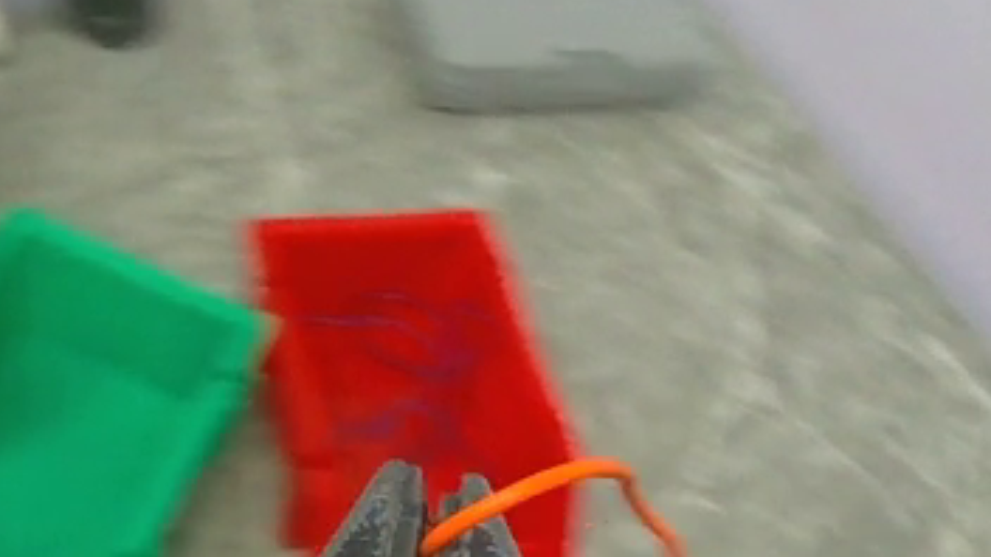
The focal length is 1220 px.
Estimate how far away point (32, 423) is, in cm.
53.9
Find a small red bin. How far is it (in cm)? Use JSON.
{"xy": [409, 378], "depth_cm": 61.3}
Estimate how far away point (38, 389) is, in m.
0.548
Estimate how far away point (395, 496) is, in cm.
13.0
